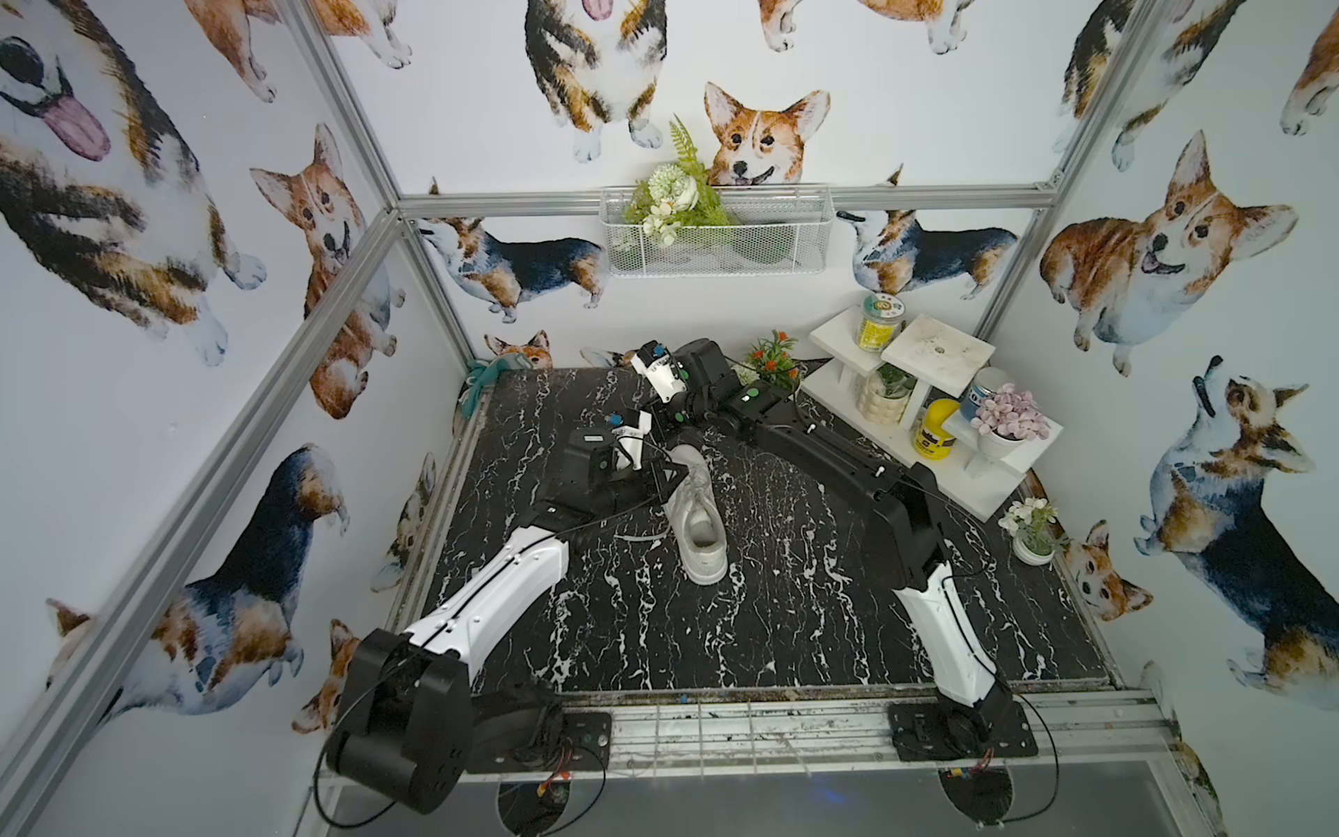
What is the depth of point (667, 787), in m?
0.746
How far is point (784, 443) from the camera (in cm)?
64.0
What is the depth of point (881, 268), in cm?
109.6
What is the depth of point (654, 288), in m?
1.109
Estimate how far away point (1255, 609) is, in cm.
64.0
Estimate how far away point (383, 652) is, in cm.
42.3
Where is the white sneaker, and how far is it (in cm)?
(695, 507), 89.9 cm
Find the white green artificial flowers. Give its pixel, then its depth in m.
(677, 194), 0.792 m
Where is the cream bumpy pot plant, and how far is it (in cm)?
(882, 400), 106.9 cm
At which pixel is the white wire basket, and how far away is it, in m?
(796, 234), 0.870 m
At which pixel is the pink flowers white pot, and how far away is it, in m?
(1011, 416), 0.804 m
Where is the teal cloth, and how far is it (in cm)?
(482, 372), 120.7 cm
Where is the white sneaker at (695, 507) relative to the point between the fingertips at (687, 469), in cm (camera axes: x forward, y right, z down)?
7.8, 1.1, 7.4
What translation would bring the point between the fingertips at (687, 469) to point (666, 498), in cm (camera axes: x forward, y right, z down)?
-9.9, -2.7, 2.9
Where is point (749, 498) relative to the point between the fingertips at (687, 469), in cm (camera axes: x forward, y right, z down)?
19.7, 11.4, 7.7
